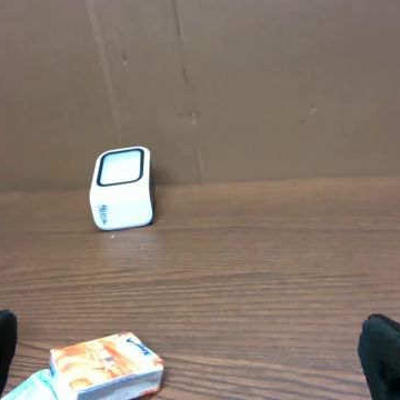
The fingertips will meet the orange box located at <106, 367> after a gripper-frame move of 2.4 inches to the left, 6.0 inches down and 4.6 inches forward.
Only counting the approach direction, the scanner located at <122, 188> is forward of the fingertip plane by 16.0 inches.
Measured sideways from the fingers, the position of the scanner located at <122, 188> is 3.9 inches to the left.
